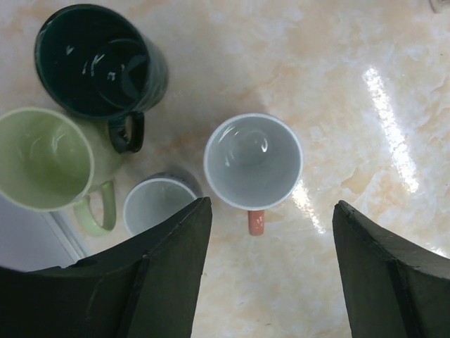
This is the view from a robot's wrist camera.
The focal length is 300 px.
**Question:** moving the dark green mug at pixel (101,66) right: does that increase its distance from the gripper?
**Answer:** No

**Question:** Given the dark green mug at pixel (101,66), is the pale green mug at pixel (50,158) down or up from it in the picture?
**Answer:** Down

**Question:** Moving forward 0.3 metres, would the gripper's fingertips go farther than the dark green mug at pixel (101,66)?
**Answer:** Yes

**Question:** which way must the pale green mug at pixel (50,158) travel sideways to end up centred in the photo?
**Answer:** Right

